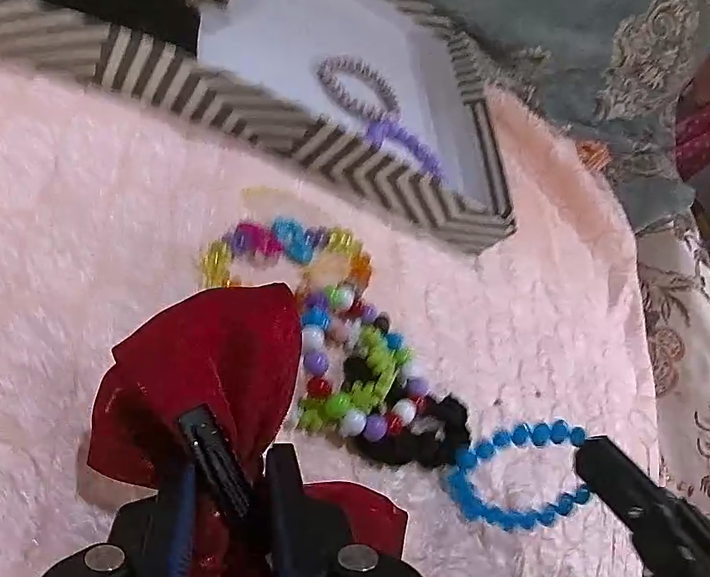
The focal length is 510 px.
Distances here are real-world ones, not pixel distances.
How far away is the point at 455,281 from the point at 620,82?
0.44 meters

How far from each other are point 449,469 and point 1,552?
18.6 cm

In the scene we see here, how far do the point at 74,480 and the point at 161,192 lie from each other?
0.12 m

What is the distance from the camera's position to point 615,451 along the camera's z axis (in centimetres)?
19.4

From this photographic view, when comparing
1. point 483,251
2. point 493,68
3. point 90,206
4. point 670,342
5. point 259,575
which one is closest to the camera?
point 259,575

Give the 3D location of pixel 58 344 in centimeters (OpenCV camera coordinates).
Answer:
(-9.4, 1.7, 14.3)

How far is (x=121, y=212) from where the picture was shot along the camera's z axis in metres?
0.18

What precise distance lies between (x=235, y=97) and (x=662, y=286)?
22.38 inches

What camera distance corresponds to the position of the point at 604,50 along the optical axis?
49.5 cm

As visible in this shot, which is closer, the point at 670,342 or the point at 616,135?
the point at 670,342

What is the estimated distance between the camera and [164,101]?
0.21 metres

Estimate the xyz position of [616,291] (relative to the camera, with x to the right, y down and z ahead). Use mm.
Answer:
(286, -2, 503)

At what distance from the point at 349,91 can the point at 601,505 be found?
0.33 m

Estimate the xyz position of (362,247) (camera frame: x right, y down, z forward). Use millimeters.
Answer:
(4, -21, 262)

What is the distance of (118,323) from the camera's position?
16.0 centimetres

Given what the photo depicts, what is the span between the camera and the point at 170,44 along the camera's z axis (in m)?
0.22

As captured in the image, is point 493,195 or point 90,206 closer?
point 90,206

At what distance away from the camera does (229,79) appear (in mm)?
207

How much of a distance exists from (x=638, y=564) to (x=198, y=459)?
0.40 m

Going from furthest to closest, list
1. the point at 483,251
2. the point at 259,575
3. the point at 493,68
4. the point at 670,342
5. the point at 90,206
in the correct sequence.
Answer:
the point at 670,342
the point at 493,68
the point at 483,251
the point at 90,206
the point at 259,575

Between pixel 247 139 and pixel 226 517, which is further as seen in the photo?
pixel 247 139

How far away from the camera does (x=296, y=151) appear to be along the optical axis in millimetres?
249

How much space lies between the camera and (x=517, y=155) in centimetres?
46.6
